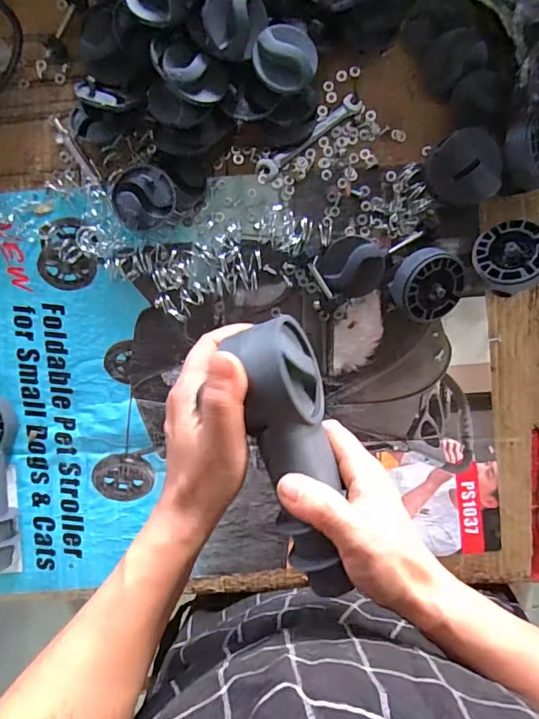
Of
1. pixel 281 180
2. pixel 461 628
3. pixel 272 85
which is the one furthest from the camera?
pixel 281 180

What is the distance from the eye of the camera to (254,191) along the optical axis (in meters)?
0.46

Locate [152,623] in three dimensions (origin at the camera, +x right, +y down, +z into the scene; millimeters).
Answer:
(-67, 153, 275)

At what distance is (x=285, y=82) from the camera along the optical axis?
1.362 ft

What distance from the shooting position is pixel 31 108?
455mm

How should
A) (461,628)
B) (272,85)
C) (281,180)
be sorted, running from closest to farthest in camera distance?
(461,628)
(272,85)
(281,180)

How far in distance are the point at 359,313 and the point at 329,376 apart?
6.8 cm

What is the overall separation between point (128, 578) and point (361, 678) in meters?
0.14

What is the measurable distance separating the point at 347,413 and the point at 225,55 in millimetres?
341

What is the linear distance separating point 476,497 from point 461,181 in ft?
0.99

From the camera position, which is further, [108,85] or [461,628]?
[108,85]

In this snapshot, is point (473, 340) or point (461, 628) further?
point (473, 340)

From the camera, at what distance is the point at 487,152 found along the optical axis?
41.6 cm

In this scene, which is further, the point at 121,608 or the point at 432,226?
the point at 432,226

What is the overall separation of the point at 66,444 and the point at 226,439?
0.27 meters

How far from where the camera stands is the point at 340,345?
465 mm

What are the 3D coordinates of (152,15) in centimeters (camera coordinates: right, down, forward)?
(-9.8, -28.7, 39.7)

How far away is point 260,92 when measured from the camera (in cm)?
42.7

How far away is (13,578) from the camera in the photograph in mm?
465

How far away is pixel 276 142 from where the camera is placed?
0.45m

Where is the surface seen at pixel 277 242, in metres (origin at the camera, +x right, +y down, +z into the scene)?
(0.007, -0.111, 0.452)

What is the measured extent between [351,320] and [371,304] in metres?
0.03

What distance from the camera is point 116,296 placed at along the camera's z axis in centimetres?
44.8
